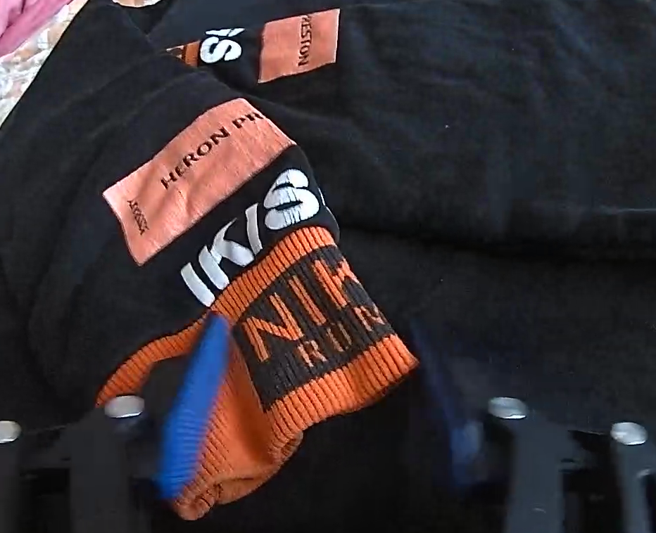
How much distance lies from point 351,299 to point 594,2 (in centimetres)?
19.2

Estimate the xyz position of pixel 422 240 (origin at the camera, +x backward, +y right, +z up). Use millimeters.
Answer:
(-136, 30, 8)

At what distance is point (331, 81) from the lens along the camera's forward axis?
0.173 m

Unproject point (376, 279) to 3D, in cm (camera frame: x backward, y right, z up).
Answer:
(-13.3, 1.5, -0.4)

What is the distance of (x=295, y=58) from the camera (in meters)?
0.188

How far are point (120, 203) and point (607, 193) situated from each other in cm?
17.5

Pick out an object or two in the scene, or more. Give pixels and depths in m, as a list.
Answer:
- orange cuff (277, 375): 0.109 m
- black sweater (531, 121): 0.143 m

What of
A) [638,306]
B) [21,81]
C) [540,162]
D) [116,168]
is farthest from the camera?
[21,81]

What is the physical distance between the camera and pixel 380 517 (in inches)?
3.96

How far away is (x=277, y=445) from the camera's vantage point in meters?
0.104

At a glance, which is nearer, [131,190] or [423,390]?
[423,390]

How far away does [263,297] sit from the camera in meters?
0.123

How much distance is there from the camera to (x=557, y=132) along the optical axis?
5.45 inches

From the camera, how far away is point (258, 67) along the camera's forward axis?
0.193 m

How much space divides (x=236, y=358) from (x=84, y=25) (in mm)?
229

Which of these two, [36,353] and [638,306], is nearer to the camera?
[638,306]

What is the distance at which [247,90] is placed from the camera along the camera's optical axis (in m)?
0.192

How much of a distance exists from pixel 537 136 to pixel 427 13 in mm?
91
